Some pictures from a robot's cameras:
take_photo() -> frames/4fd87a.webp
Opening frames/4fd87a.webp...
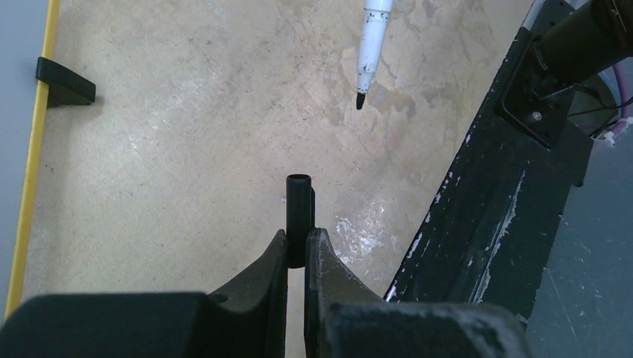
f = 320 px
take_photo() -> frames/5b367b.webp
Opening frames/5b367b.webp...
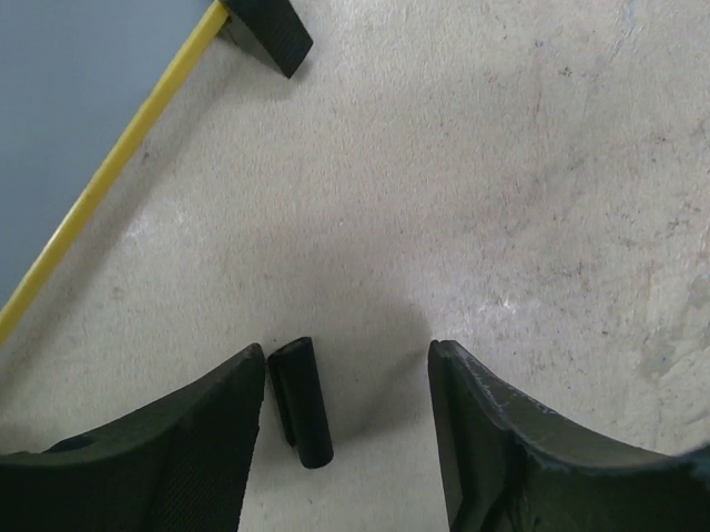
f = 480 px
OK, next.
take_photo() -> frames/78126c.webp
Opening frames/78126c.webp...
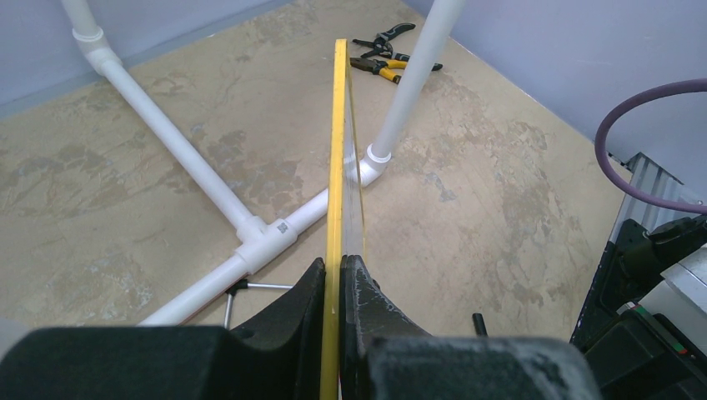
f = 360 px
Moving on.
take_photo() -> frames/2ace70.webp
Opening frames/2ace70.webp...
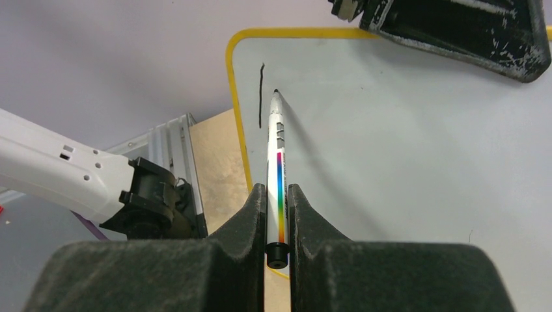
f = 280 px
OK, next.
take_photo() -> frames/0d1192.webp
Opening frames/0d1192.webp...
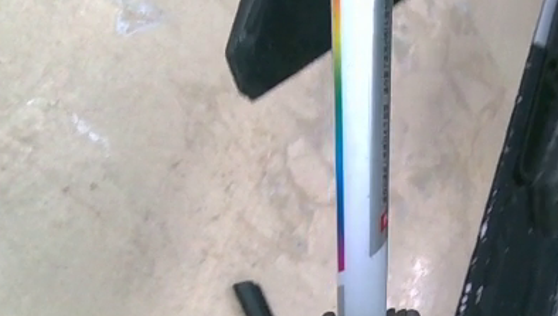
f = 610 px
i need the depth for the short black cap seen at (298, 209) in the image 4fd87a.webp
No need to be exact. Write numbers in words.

five inches

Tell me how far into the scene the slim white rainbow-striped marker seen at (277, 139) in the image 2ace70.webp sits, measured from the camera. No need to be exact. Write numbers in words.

seven inches

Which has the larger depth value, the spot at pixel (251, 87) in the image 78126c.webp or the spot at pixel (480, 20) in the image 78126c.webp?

the spot at pixel (480, 20) in the image 78126c.webp

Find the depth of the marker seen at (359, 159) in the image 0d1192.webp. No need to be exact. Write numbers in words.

four inches

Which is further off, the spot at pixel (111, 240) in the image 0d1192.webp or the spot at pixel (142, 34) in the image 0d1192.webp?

the spot at pixel (142, 34) in the image 0d1192.webp

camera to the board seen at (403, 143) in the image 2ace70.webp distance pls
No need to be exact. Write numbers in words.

seven inches

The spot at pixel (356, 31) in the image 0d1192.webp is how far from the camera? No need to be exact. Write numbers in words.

four inches

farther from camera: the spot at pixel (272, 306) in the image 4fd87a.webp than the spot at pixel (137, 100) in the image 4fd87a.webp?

no

